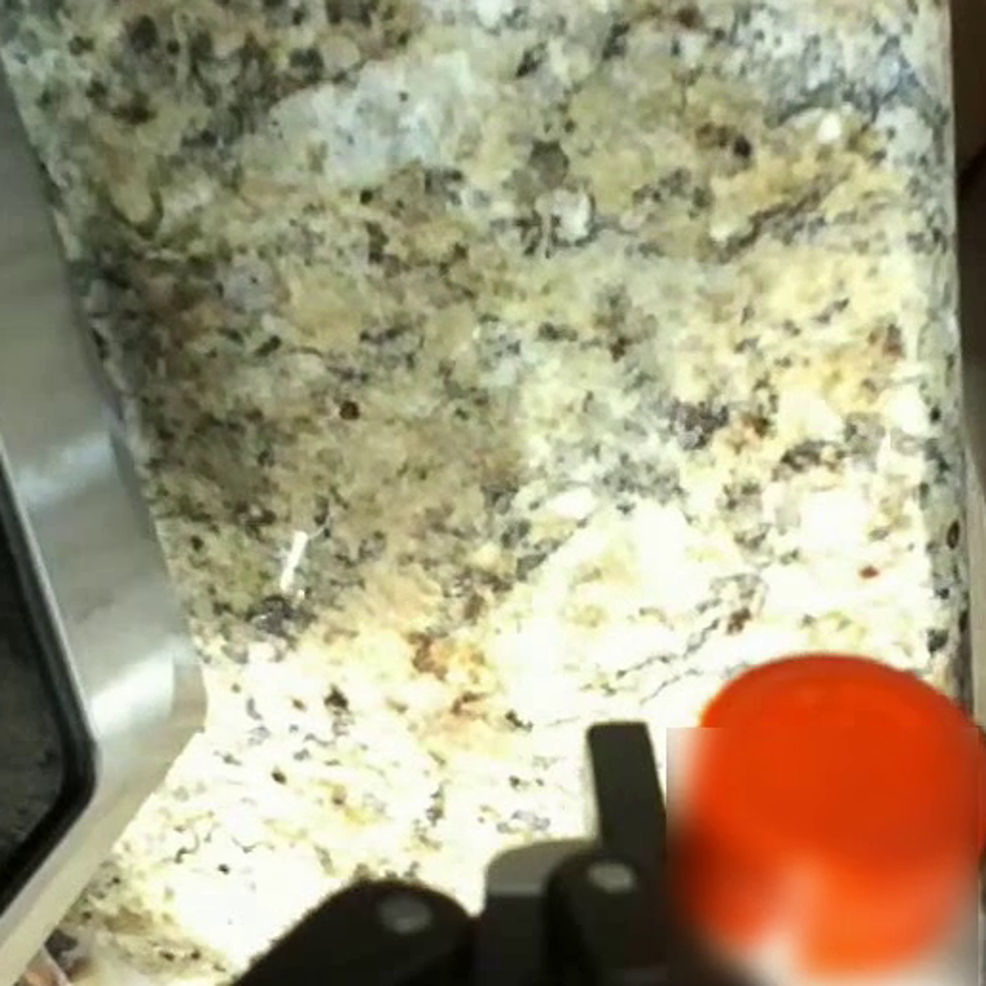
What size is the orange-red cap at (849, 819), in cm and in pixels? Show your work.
Actual span ≈ 3.0 cm
Opposite edges: (681, 774), (978, 855)
Span in the image = √((978 − 681)² + (855 − 774)²) = 308 px
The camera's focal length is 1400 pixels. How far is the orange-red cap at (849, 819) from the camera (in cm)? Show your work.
Depth = focal length × actual span / span in the image = 1400 × 3.0 / 308 = 13.6 cm
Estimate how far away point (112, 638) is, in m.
0.30
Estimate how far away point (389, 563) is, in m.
0.35
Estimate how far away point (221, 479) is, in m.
0.34
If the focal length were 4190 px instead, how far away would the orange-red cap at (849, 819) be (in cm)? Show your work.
Depth = focal length × actual span / span in the image = 4190 × 3.0 / 308 = 40.8 cm
